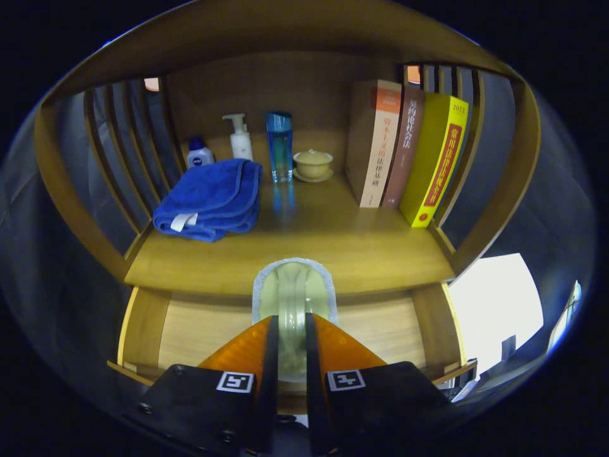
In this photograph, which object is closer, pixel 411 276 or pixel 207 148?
pixel 411 276

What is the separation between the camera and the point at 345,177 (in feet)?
1.572

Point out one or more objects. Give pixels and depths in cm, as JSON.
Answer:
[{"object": "folded blue towel", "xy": [210, 198], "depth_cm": 30.3}, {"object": "pump bottle", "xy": [240, 136], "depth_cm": 38.6}, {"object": "drawer", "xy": [194, 332], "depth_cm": 29.3}, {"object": "wooden countertop", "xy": [360, 251], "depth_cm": 30.4}, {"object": "blue bottle", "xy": [279, 146], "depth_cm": 39.5}, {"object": "small white bottle", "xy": [199, 155], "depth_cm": 39.6}]

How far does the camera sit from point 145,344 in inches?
8.56

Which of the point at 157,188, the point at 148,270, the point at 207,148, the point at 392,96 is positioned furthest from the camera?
the point at 207,148

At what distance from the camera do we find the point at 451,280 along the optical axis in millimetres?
262

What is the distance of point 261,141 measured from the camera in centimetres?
42.9

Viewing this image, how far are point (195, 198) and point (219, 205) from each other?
0.049 meters

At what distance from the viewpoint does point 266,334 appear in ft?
0.353

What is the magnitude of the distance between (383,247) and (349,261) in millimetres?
66

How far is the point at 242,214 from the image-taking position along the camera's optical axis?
31.0 centimetres

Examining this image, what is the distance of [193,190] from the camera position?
311mm

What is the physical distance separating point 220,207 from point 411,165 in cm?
33.3

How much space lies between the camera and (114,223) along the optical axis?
8.99 inches

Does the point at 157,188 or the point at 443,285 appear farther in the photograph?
the point at 157,188

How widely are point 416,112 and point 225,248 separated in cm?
39.5

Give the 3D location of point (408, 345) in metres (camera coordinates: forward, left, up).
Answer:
(0.283, -0.195, -0.238)

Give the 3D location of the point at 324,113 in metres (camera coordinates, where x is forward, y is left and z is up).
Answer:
(0.390, -0.048, 0.288)
